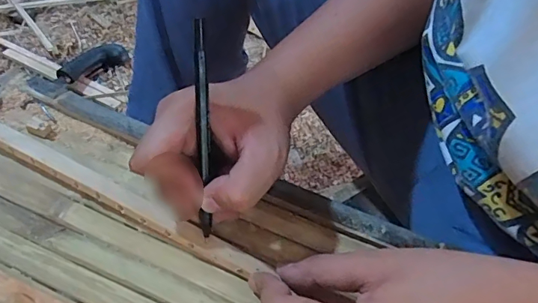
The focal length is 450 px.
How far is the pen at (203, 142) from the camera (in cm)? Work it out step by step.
Edge pixels: (198, 19), (208, 238)
True size parallel to the image plane: about 13.2 cm
Apparent size = sqrt((208 - 198)^2 + (238 - 19)^2) = 219 px
Depth = focal length * true size / apparent size = 450 * 13.2 / 219 = 27.1 cm
